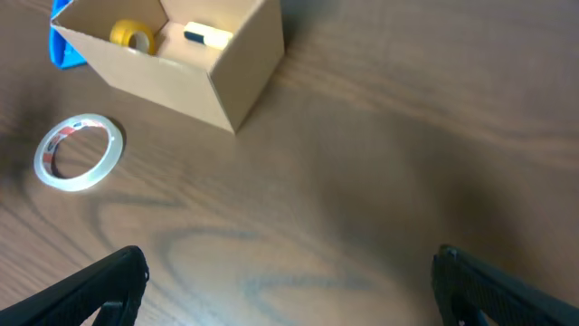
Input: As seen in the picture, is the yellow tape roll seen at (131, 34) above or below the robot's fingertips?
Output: Above
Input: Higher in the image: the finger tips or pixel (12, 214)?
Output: Pixel (12, 214)
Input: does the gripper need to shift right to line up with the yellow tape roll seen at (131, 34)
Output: Nope
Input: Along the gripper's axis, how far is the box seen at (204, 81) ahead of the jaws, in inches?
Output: 7.5 in
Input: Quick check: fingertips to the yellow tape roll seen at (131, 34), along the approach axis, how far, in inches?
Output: 12.4 in
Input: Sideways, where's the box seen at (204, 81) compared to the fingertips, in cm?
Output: 7.4 cm to the left
